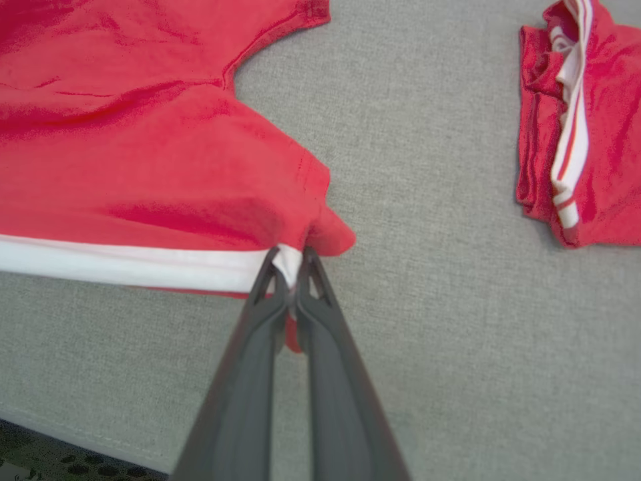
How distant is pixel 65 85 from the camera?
0.197 metres

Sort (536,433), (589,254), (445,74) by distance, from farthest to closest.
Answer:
(445,74) > (589,254) > (536,433)

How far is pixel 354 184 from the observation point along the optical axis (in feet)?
0.660

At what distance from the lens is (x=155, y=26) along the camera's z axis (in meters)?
0.213

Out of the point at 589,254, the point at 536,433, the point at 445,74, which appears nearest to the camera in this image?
the point at 536,433

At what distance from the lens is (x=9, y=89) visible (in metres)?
0.186

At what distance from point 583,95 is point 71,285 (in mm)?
334

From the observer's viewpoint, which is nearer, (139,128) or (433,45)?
(139,128)

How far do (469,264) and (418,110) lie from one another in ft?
0.341

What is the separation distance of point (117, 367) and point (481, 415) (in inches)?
7.95

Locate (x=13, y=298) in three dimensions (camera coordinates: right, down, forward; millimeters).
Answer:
(-185, 35, 178)

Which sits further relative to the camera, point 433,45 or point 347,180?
point 433,45

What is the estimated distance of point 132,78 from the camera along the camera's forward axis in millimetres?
203

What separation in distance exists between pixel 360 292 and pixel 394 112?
12.0cm

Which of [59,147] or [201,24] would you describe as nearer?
[59,147]

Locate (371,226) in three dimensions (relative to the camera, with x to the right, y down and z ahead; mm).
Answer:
(30, -8, 196)

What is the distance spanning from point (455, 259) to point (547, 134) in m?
0.099

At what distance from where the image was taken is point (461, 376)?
183 millimetres

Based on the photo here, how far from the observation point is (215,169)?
17.5 centimetres

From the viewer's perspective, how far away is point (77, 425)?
166 millimetres

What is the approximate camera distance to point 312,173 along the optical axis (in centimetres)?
19.3

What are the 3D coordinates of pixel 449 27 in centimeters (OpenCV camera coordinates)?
(9.5, -15.7, 24.1)

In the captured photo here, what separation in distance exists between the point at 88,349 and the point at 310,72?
0.221 m
